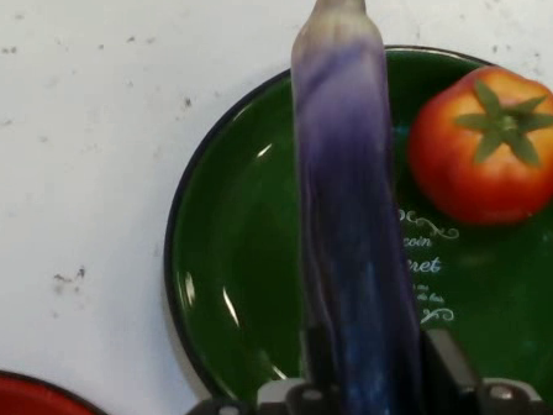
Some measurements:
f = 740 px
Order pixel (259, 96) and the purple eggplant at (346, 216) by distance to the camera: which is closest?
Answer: The purple eggplant at (346, 216).
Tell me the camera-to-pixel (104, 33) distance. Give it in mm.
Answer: Around 448 millimetres.
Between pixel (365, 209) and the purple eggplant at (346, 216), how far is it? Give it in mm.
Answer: Around 5 millimetres.
